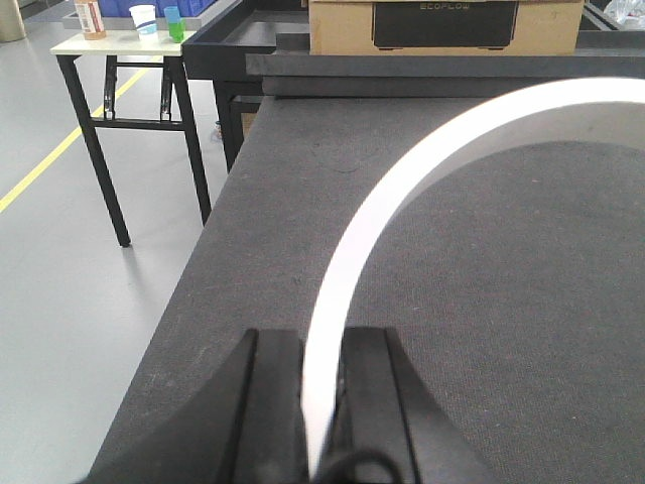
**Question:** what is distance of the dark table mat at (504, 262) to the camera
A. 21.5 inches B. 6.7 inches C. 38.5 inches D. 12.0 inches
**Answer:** A.

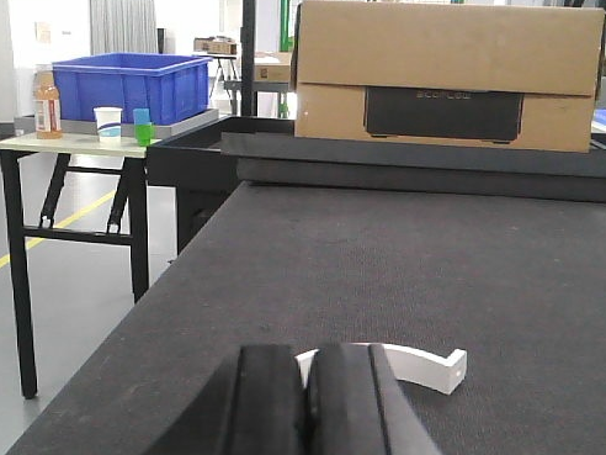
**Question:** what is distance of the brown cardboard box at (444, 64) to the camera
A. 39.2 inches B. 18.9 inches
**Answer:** A.

